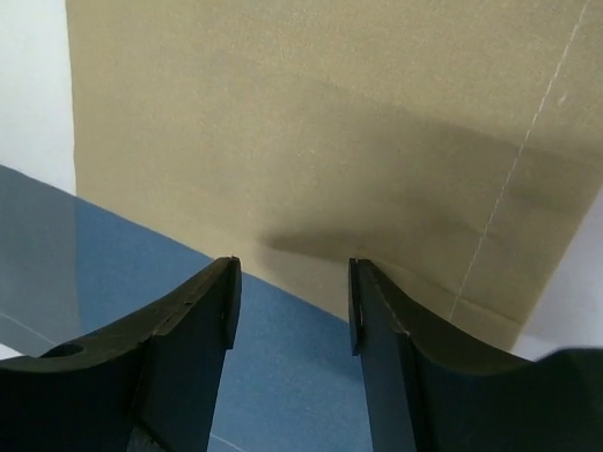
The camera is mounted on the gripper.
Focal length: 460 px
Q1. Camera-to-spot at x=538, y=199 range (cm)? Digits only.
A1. 11.5

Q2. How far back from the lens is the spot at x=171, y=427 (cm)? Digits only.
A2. 8.8

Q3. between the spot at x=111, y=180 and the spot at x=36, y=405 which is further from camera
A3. spot at x=111, y=180

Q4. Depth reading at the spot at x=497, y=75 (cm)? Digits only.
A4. 10.7

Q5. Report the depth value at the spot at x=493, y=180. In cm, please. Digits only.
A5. 11.7

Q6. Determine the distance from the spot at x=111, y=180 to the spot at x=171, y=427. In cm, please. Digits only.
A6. 11.3

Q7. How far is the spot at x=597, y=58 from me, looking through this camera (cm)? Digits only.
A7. 9.9

